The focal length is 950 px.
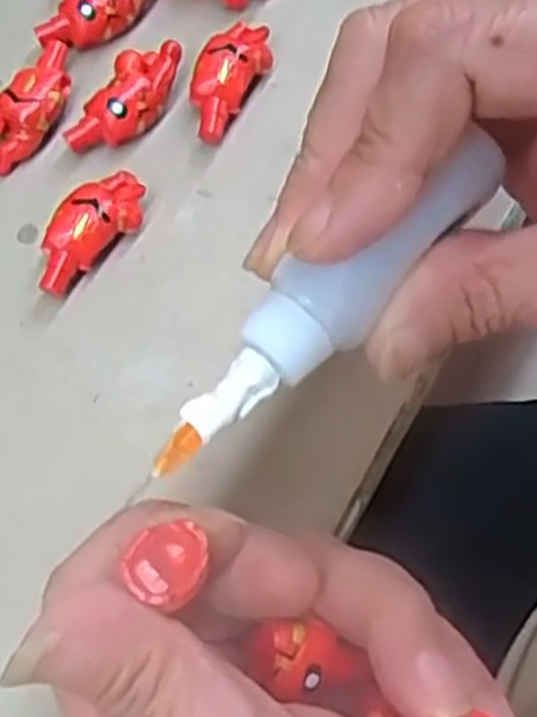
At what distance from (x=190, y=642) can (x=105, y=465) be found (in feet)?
0.26

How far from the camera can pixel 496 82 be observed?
0.521ft

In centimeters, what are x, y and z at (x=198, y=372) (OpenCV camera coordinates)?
(-1.9, 0.4, 25.7)

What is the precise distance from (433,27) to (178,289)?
0.13m

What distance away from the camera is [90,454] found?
24.8 cm

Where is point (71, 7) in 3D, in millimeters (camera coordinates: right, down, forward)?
(-60, -107, 281)

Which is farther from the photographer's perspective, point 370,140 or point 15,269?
point 15,269

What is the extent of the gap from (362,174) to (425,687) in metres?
0.10

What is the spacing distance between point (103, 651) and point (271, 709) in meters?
0.03

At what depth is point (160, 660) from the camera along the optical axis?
17.4 cm

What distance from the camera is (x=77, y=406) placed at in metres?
0.25

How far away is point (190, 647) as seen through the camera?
0.581 ft

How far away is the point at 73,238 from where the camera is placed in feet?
0.84

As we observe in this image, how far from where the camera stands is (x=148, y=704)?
171mm

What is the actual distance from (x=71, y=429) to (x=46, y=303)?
38mm

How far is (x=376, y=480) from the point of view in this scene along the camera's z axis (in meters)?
0.26

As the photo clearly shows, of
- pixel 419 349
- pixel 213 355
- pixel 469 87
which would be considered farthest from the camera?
pixel 213 355

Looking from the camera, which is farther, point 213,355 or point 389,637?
point 213,355

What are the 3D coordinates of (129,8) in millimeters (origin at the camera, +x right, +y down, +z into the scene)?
(-43, -108, 284)

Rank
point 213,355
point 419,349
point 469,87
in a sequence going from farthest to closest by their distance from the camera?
point 213,355 → point 419,349 → point 469,87

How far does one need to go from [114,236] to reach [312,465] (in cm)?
8.3

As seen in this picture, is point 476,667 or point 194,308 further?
point 194,308

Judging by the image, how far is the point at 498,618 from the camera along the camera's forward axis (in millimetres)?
340
